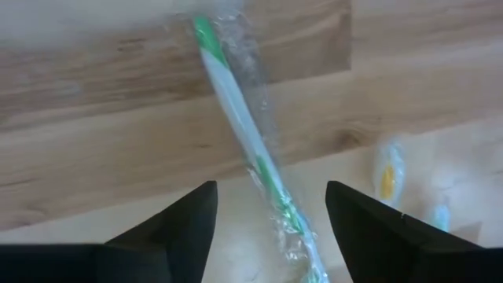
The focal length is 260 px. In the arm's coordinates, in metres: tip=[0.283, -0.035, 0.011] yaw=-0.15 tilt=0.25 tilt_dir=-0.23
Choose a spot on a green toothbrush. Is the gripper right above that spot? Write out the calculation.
Green toothbrush: pixel (244, 134)
Spot straight below the gripper: (262, 166)
Gap right in the image: about -0.010 m
Gap up in the image: about 0.019 m
Image right, in the arm's axes = (cos(yaw), sin(yaw)) = (cos(-0.15), sin(-0.15)) = (0.989, -0.149)
Image up, in the arm's axes = (-sin(yaw), cos(yaw)) = (0.149, 0.989)
Move = gap right * image right + gap up * image up = -0.010 * (0.989, -0.149) + 0.019 * (0.149, 0.989) = (-0.007, 0.020) m
Goal = tip + move = (0.283, -0.035) + (-0.007, 0.020) = (0.276, -0.015) m
Length of the move = sqrt((-0.007)^2 + 0.020^2) = 0.021 m
Lined up (within 0.02 m)? 0.021 >= 0.02, so no
